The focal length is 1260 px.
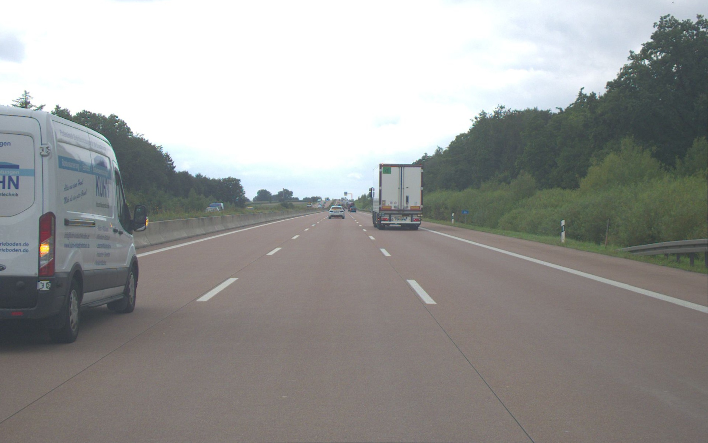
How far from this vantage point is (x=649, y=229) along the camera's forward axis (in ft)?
154

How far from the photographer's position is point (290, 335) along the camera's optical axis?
14.7m

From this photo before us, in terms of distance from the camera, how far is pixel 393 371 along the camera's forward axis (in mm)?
11714

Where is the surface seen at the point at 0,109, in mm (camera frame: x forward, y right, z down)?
(10596, -2946, -898)

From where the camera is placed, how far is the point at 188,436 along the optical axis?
8.37m

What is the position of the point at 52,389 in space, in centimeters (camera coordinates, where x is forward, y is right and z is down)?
(1035, -245, 140)

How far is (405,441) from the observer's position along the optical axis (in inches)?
325

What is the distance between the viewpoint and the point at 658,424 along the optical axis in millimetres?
8915

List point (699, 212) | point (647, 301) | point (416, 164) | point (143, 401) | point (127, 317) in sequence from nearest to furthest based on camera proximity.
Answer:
point (143, 401) < point (127, 317) < point (647, 301) < point (699, 212) < point (416, 164)

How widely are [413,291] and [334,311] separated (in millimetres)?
4523

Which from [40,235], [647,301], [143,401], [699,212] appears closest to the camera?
[143,401]

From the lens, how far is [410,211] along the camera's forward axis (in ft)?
242

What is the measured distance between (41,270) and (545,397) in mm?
4750

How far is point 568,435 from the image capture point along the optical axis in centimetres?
854

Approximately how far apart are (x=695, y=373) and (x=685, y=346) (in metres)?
2.22

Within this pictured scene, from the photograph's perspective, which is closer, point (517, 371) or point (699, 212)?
point (517, 371)

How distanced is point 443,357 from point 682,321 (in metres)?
5.35

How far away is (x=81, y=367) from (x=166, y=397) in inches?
80.5

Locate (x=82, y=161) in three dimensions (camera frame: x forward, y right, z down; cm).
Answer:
(1355, -288, -60)

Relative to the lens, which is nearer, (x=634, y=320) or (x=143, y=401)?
(x=143, y=401)

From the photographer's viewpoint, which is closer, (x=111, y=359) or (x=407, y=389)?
(x=407, y=389)

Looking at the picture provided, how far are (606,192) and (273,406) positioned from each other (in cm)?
6135

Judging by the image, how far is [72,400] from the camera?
384 inches
